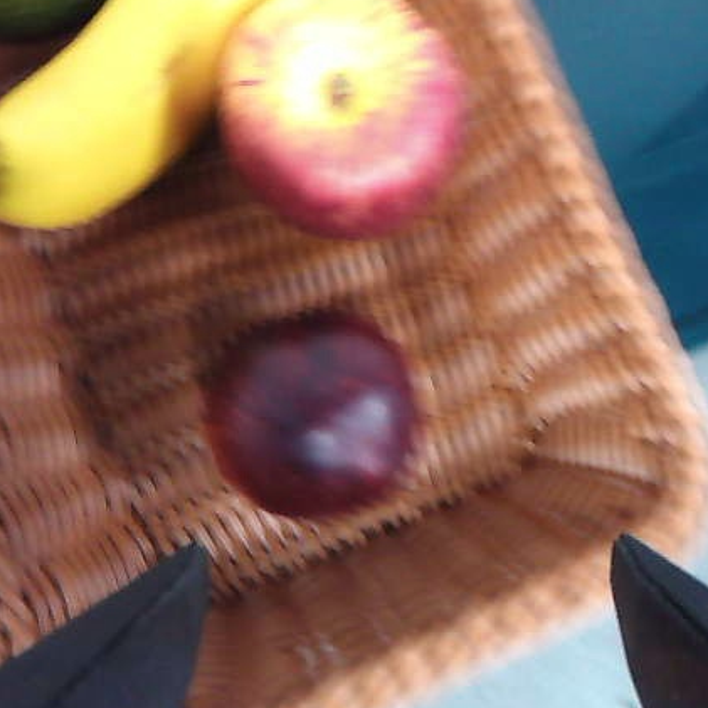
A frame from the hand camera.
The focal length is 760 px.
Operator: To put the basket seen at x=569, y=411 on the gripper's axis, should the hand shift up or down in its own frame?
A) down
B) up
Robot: A
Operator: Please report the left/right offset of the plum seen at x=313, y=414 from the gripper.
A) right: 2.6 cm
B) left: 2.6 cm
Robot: B
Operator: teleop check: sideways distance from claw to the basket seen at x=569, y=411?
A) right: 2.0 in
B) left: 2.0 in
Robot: A
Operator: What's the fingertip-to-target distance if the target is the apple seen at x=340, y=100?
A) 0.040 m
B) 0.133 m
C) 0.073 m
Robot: B
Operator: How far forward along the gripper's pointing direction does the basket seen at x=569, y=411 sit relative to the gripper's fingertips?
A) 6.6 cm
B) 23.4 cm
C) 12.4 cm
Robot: C
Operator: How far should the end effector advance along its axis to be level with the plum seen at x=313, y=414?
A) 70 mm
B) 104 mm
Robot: A
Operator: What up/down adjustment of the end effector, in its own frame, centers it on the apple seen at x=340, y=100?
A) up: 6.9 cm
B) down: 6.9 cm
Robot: A
